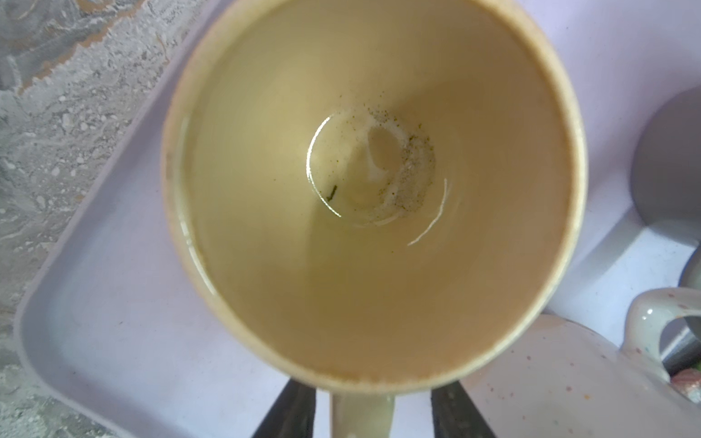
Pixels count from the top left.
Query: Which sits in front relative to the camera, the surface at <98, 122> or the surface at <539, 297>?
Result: surface at <539, 297>
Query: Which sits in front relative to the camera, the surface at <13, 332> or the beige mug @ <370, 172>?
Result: beige mug @ <370, 172>
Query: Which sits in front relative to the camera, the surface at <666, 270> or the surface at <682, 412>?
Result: surface at <682, 412>
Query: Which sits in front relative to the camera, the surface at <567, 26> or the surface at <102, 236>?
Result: surface at <567, 26>
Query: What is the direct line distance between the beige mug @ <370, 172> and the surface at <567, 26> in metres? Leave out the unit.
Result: 0.114
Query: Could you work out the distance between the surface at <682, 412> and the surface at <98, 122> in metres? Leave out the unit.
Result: 0.244
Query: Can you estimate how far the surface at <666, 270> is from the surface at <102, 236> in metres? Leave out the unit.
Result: 0.291
